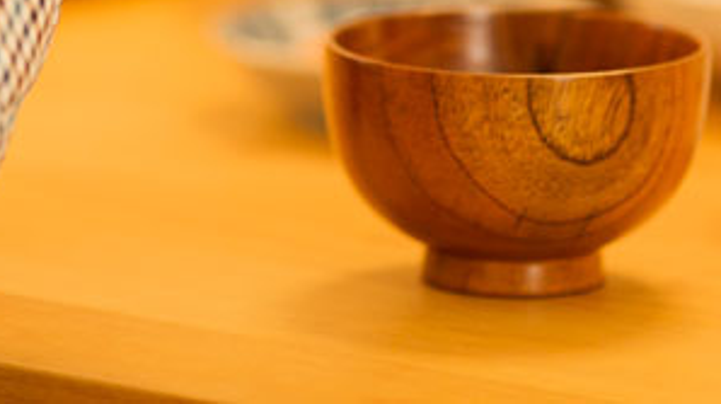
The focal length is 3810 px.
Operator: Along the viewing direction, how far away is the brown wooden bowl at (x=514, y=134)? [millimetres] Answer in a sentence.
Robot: The range from the camera to the brown wooden bowl at (x=514, y=134) is 1164 millimetres.
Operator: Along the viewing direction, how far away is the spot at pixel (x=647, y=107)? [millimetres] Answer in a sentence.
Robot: The range from the camera to the spot at pixel (x=647, y=107) is 1172 millimetres.
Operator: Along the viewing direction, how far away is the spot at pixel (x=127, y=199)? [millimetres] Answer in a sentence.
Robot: The range from the camera to the spot at pixel (x=127, y=199) is 1319 millimetres.
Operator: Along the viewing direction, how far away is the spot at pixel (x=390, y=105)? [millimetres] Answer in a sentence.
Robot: The range from the camera to the spot at pixel (x=390, y=105) is 1178 millimetres.
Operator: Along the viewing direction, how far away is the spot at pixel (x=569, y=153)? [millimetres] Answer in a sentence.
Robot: The range from the camera to the spot at pixel (x=569, y=153) is 1165 millimetres.
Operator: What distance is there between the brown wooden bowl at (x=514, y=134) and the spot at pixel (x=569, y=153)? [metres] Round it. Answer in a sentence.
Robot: The distance separating the brown wooden bowl at (x=514, y=134) and the spot at pixel (x=569, y=153) is roughly 0.02 metres.
